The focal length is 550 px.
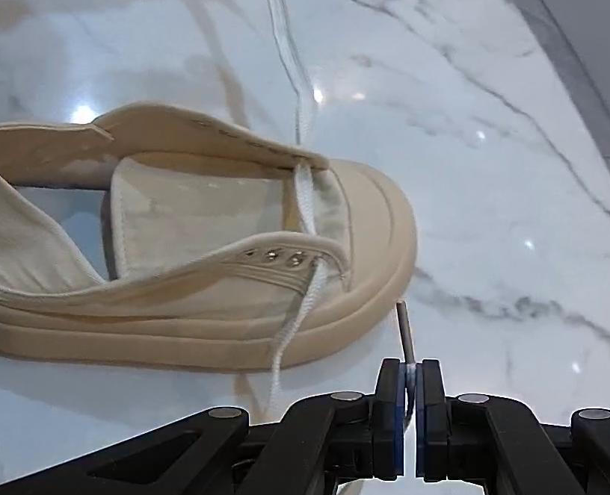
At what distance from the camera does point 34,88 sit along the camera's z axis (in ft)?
1.003

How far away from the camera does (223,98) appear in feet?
1.179

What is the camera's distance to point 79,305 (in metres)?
0.204

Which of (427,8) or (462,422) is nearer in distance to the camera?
(462,422)

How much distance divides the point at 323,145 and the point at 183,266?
0.192 metres

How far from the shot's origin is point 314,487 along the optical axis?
0.072m

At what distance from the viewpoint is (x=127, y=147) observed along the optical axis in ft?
0.785

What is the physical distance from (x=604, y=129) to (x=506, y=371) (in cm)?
133.0

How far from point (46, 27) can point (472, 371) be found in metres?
0.361

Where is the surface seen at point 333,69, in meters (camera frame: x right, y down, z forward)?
(0.019, -0.136, 0.414)

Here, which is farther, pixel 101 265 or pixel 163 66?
pixel 163 66

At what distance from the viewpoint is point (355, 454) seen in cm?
9.4

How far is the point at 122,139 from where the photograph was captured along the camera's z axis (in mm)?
235

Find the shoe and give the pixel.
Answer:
[177,250]

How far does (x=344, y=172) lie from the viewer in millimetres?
291

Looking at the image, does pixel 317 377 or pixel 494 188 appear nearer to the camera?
pixel 317 377

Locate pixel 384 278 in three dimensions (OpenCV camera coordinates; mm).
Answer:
(40, 15, 278)

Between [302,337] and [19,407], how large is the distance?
14.2cm
